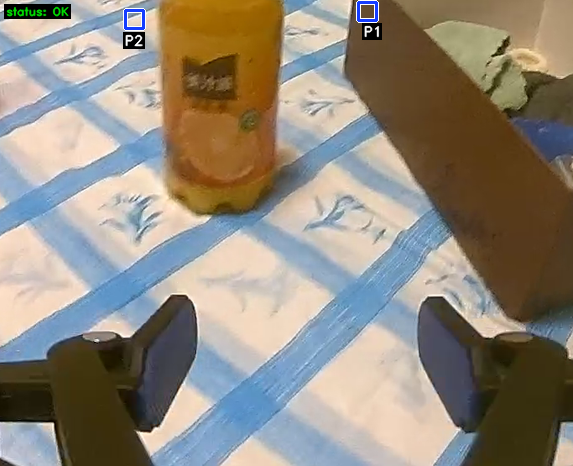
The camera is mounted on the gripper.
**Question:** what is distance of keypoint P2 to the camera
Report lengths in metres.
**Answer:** 0.697

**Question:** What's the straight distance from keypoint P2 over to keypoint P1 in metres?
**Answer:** 0.302

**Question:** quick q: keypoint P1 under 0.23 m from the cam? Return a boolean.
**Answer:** false

